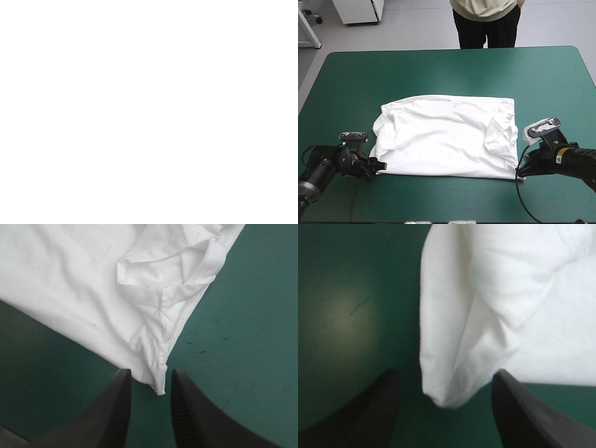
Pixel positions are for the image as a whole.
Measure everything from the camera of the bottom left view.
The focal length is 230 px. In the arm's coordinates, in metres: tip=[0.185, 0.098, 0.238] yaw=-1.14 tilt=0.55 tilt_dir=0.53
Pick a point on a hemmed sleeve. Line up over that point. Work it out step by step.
Hemmed sleeve: pixel (186, 289)
Where the gripper would land: (156, 377)
Offset right in the picture ≈ 0.033 m
Offset up in the picture ≈ 0.101 m
Picture right, in the arm's axes = (cos(yaw), sin(yaw)) = (cos(-1.14), sin(-1.14)) = (0.418, -0.909)
Picture up, in the arm's axes = (-sin(yaw), cos(yaw)) = (0.909, 0.418)
Move = offset right × picture right + offset up × picture up = 0.033 × (0.418, -0.909) + 0.101 × (0.909, 0.418) = (0.106, 0.012) m
Goal = tip + move = (0.185, 0.098) + (0.106, 0.012) = (0.291, 0.110) m
Length of the move = √(0.106² + 0.012²) = 0.107 m
Lined up before moving (within 0.02 m)? 0.107 ≥ 0.02, so no
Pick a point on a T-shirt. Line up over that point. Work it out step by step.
T-shirt: pixel (70, 280)
Where the gripper would land: (156, 377)
Offset right in the picture ≈ -0.114 m
Offset up in the picture ≈ 0.119 m
Picture right, in the arm's axes = (cos(yaw), sin(yaw)) = (cos(-1.14), sin(-1.14)) = (0.418, -0.909)
Picture up, in the arm's axes = (-sin(yaw), cos(yaw)) = (0.909, 0.418)
Move = offset right × picture right + offset up × picture up = -0.114 × (0.418, -0.909) + 0.119 × (0.909, 0.418) = (0.061, 0.153) m
Goal = tip + move = (0.185, 0.098) + (0.061, 0.153) = (0.246, 0.251) m
Length of the move = √(0.061² + 0.153²) = 0.165 m
Lined up before moving (within 0.02 m)? 0.165 ≥ 0.02, so no
